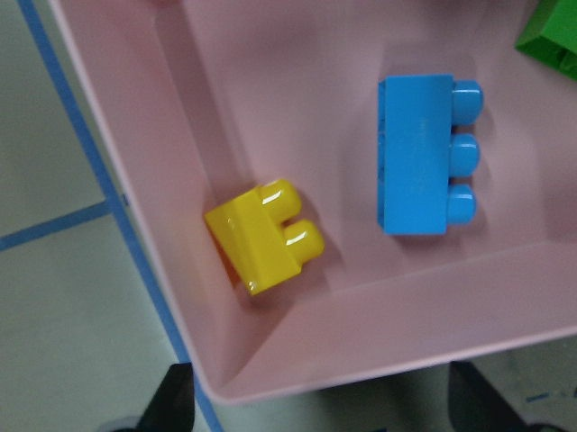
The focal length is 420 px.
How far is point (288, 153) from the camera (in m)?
0.288
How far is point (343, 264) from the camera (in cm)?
30.0
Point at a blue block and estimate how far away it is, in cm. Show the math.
Pixel: (421, 155)
Edges: (430, 76), (430, 233)
Apparent size = 233 - 76 = 157 px
True size ≈ 9.3 cm
Depth = focal length × true size / apparent size = 420 × 9.3 / 157 = 24.9 cm
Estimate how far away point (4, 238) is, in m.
0.317
